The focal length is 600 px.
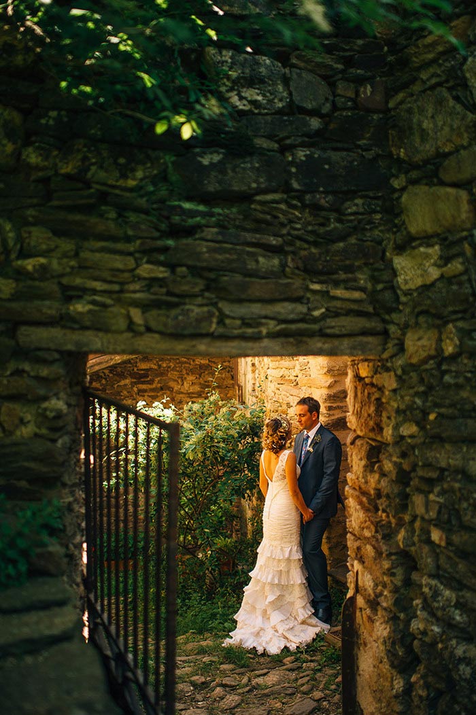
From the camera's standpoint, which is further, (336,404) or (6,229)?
(336,404)

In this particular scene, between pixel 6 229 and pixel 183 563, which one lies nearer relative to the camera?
pixel 6 229

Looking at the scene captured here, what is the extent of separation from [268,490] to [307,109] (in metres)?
3.20

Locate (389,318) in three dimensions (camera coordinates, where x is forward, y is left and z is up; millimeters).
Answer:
(3061, -780, 201)

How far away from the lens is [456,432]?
2.74 m

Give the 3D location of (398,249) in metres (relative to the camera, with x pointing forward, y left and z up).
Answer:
(3.05, -0.82, 0.55)

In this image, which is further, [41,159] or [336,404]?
[336,404]

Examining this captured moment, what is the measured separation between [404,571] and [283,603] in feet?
6.79

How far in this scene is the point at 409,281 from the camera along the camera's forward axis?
298 centimetres

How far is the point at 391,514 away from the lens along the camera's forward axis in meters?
3.11

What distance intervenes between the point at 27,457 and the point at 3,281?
2.60 feet

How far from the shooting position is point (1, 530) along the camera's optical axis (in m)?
2.43

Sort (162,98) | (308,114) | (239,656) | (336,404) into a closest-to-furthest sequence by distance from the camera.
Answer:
(162,98) → (308,114) → (239,656) → (336,404)

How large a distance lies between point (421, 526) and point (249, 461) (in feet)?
10.3

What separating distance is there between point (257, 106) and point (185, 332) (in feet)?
3.82

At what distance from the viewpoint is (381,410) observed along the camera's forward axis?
322 cm

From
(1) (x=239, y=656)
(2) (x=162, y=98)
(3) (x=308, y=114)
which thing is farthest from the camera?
(1) (x=239, y=656)

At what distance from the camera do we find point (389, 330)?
3055mm

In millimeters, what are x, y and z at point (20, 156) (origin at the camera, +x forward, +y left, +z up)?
(2676, 978, 902)

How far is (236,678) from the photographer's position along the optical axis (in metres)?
4.16

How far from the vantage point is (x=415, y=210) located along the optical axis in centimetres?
293

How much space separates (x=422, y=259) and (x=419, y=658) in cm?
198

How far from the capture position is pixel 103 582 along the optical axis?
319 centimetres
